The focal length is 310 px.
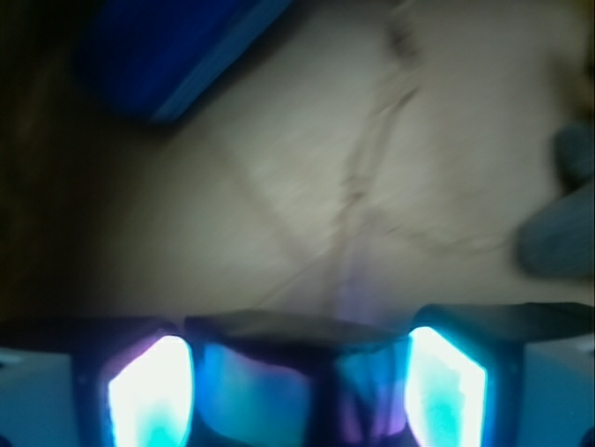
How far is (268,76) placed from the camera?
8.5 centimetres

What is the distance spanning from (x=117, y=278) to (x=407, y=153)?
8.9cm

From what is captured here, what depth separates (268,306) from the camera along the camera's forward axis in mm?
84

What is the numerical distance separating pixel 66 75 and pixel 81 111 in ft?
0.04

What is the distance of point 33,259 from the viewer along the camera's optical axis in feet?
0.28

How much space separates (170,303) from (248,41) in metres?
0.07

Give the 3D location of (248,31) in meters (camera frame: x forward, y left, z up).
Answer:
(0.070, 0.008, 0.046)

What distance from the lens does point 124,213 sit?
0.09m

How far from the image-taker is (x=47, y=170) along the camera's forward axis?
0.276 ft

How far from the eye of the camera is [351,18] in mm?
84

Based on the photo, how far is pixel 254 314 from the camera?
0.275 ft

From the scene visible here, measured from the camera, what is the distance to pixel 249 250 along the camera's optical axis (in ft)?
0.28

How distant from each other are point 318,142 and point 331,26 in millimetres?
34

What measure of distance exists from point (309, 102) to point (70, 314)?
9.2 cm

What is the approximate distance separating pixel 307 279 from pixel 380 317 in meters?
0.02

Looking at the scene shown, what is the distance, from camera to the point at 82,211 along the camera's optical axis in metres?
0.09

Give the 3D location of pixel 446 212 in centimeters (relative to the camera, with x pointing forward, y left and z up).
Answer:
(8.4, -4.5, 0.4)

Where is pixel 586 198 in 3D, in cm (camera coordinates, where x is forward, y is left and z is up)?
(6.6, -7.2, 0.7)
